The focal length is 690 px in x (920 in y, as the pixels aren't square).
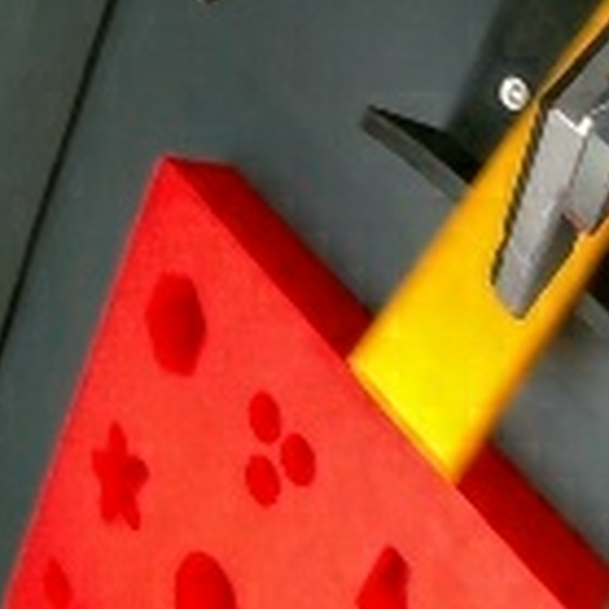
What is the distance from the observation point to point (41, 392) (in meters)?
0.451

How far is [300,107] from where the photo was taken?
1.089 ft

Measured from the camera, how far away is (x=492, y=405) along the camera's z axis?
7.56 inches

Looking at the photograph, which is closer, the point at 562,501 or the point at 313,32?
the point at 562,501

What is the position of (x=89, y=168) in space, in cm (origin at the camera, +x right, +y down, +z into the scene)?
(-13.1, -6.3, 41.6)

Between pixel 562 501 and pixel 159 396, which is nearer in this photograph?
pixel 562 501

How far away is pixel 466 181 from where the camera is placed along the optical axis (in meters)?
0.229

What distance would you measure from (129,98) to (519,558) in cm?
28.3

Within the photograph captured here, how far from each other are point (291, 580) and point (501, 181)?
151 millimetres

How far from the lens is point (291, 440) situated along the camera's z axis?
28.7cm

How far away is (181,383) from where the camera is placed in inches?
12.39

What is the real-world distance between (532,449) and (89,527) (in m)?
0.218

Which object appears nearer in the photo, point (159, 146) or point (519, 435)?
point (519, 435)

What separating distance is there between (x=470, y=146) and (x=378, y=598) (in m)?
0.142

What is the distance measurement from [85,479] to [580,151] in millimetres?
307

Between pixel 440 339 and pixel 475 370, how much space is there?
0.039 feet

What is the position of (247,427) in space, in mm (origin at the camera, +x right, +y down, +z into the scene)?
(-24, 39, 296)

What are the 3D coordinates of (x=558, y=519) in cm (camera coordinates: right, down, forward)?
(10.0, 6.3, 27.2)

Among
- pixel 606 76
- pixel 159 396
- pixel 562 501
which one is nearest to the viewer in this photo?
pixel 606 76

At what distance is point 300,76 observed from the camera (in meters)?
0.331

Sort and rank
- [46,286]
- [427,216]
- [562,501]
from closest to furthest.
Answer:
[562,501]
[427,216]
[46,286]

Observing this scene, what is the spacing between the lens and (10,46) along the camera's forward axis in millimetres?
392

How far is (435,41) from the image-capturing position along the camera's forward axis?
0.958 ft
